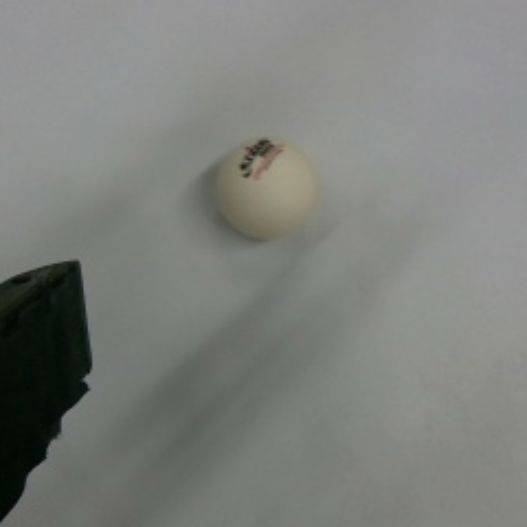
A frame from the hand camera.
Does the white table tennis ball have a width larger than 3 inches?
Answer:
no
